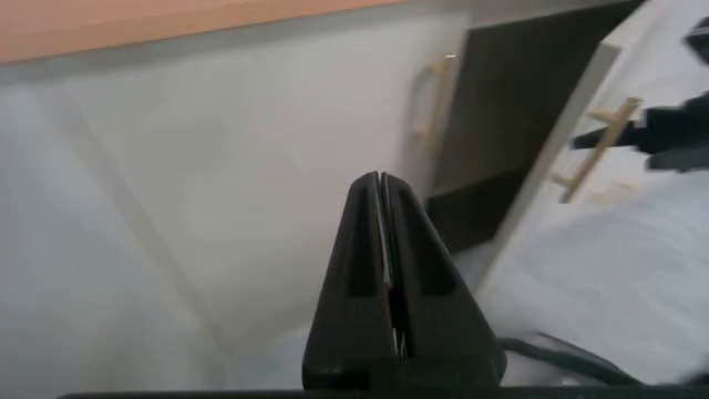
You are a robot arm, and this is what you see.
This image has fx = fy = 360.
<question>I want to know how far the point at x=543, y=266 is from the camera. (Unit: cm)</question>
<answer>About 99.5 cm</answer>
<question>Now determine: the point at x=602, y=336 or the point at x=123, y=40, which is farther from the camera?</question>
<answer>The point at x=602, y=336</answer>
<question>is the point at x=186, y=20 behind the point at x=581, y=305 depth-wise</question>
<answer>Nope</answer>
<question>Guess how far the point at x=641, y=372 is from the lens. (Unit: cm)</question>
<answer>About 85.9 cm</answer>
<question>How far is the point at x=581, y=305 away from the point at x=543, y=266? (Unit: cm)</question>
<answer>About 13.0 cm</answer>
